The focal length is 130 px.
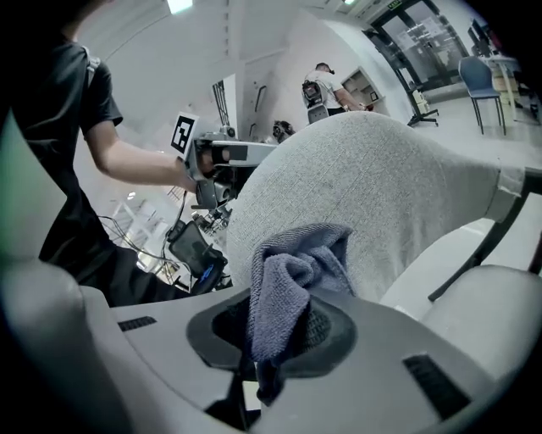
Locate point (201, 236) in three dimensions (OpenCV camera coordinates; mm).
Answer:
(-914, 233, 1479)

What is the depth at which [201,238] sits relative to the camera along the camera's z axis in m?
1.469

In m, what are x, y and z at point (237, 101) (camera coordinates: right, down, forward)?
(-0.949, -2.999, 2.536)

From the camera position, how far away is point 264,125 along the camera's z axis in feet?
15.981

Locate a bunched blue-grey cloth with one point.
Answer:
(292, 276)

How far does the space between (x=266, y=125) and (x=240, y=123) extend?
4.759ft

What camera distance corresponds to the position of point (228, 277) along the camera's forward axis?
144.3cm

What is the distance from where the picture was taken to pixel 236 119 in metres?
3.355

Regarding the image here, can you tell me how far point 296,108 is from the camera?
2.929 metres

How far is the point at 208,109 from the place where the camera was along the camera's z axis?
17.771 ft

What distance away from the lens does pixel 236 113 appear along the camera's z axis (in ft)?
9.907

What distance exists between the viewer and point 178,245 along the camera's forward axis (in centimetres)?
143.5

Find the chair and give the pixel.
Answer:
(373,195)
